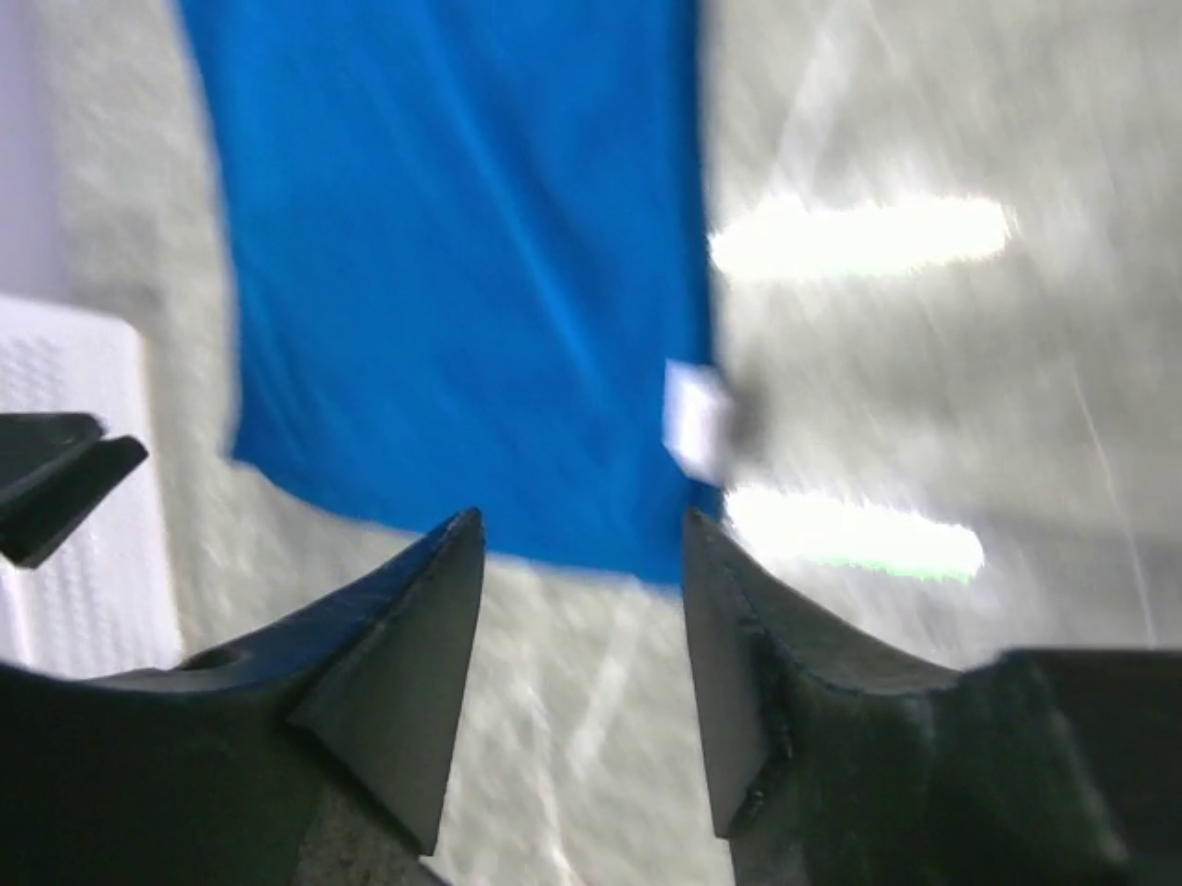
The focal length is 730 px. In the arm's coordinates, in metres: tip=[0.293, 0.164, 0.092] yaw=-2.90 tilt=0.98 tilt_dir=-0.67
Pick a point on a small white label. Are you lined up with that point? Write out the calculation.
Small white label: pixel (699, 407)
Where the gripper would land if lowered straight down: (778, 470)
Offset right in the image ≈ -0.022 m
Offset up in the image ≈ 0.017 m
Image right, in the arm's axes = (cos(yaw), sin(yaw)) = (cos(-2.90), sin(-2.90)) = (-0.971, -0.239)
Image up, in the arm's axes = (-sin(yaw), cos(yaw)) = (0.239, -0.971)
Move = offset right × image right + offset up × image up = -0.022 × (-0.971, -0.239) + 0.017 × (0.239, -0.971) = (0.025, -0.011) m
New position = tip + move = (0.293, 0.164) + (0.025, -0.011) = (0.318, 0.153) m
Distance to move = √(0.025² + (-0.011)²) = 0.027 m
Lined up (within 0.02 m)? 0.027 ≥ 0.02, so no
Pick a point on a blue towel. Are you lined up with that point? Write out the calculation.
Blue towel: pixel (462, 183)
Where the gripper would land if lowered straight down: (778, 470)
Offset right in the image ≈ -0.126 m
Offset up in the image ≈ 0.093 m
Image right, in the arm's axes = (cos(yaw), sin(yaw)) = (cos(-2.90), sin(-2.90)) = (-0.971, -0.239)
Image up, in the arm's axes = (-sin(yaw), cos(yaw)) = (0.239, -0.971)
Move = offset right × image right + offset up × image up = -0.126 × (-0.971, -0.239) + 0.093 × (0.239, -0.971) = (0.145, -0.060) m
New position = tip + move = (0.293, 0.164) + (0.145, -0.060) = (0.438, 0.104) m
Distance to move = √(0.145² + (-0.060)²) = 0.157 m
Lined up (within 0.02 m)? 0.157 ≥ 0.02, so no
